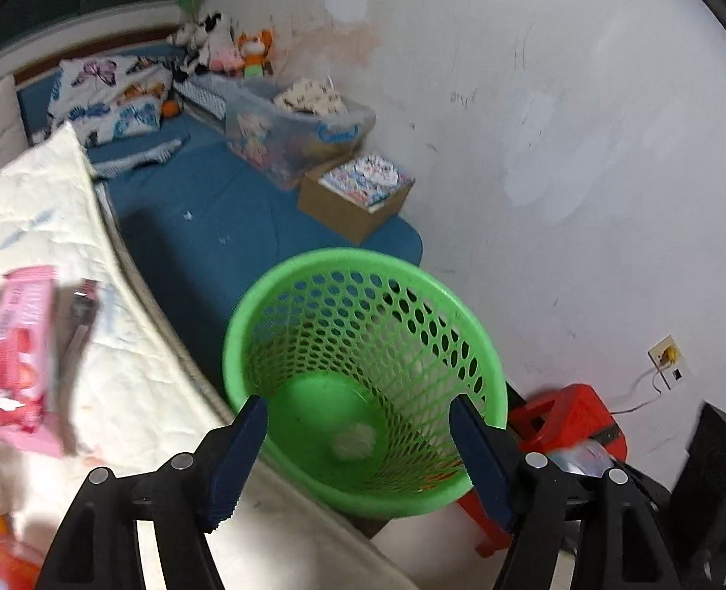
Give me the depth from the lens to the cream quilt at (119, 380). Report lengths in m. 0.147 m
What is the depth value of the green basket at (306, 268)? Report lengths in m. 0.308 m
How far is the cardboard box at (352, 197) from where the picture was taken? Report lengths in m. 0.780 m
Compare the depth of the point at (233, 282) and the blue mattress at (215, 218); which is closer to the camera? the point at (233, 282)
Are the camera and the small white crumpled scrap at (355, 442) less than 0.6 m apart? yep
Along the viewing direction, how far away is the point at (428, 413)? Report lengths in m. 0.379 m
